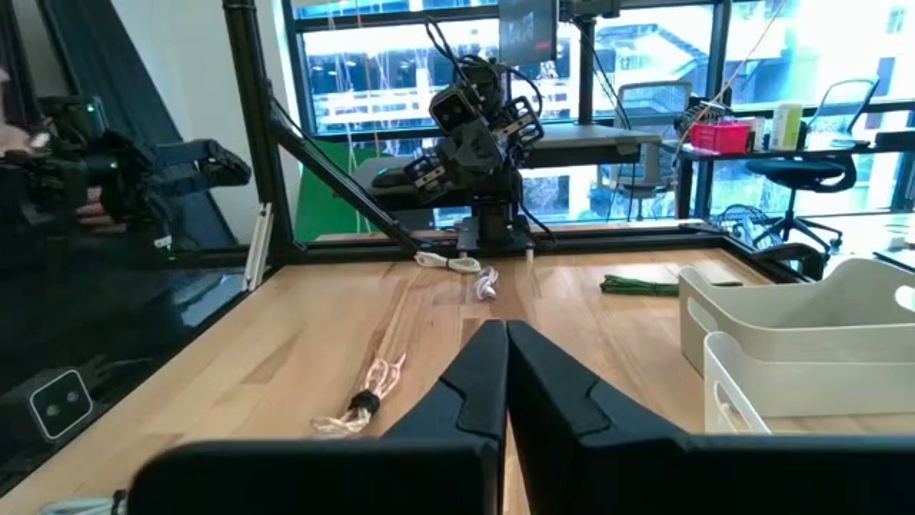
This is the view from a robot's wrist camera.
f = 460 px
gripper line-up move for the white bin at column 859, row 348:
right by 10.7in / down by 4.8in
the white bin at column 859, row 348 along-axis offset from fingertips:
7.5in
